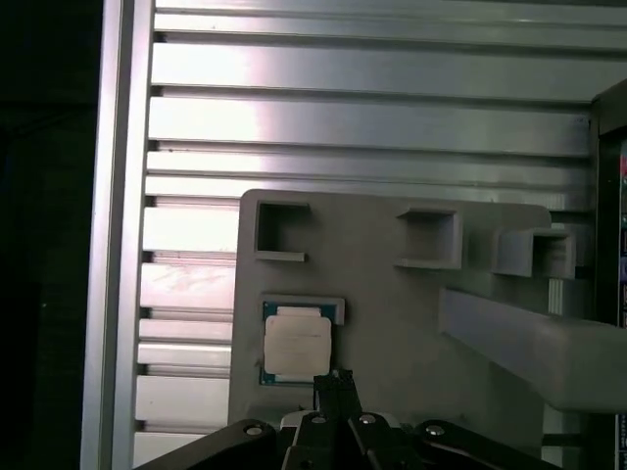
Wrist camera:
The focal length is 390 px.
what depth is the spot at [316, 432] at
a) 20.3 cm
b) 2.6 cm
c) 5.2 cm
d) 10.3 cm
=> d
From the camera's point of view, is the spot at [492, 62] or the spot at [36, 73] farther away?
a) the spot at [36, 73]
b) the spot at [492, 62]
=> a
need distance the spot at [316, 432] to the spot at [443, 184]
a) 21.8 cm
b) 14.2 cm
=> a
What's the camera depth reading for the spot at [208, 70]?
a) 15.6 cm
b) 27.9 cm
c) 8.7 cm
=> b
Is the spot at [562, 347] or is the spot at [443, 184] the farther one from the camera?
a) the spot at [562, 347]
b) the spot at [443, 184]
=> b
